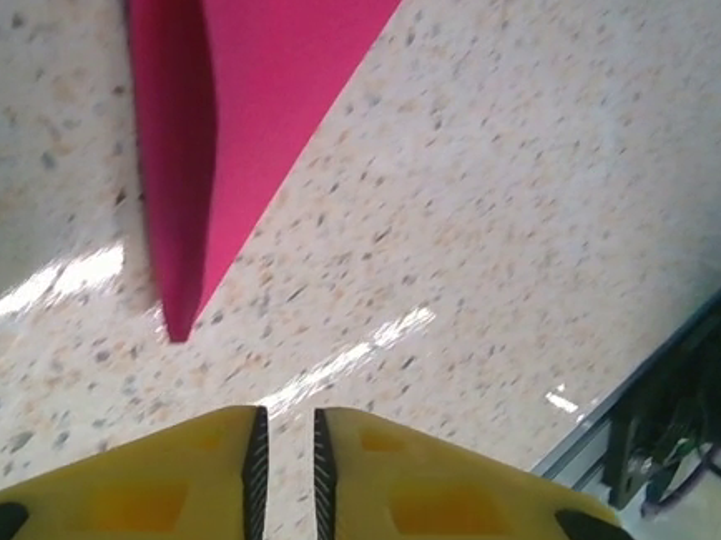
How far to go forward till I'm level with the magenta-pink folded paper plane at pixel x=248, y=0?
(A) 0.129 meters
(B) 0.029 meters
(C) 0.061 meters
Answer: C
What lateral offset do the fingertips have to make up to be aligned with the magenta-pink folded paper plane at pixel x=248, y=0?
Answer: Left by 0.009 meters
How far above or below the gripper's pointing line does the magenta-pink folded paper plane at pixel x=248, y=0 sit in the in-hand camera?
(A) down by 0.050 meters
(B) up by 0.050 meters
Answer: B
